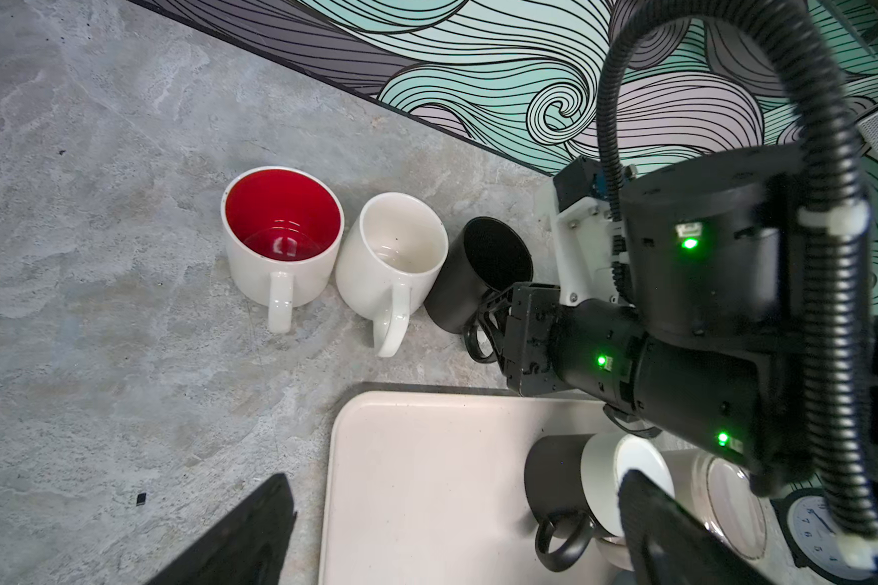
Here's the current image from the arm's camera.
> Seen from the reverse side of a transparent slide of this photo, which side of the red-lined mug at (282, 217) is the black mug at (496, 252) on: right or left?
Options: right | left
left
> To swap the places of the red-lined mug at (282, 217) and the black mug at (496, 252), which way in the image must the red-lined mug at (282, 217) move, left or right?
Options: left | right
right
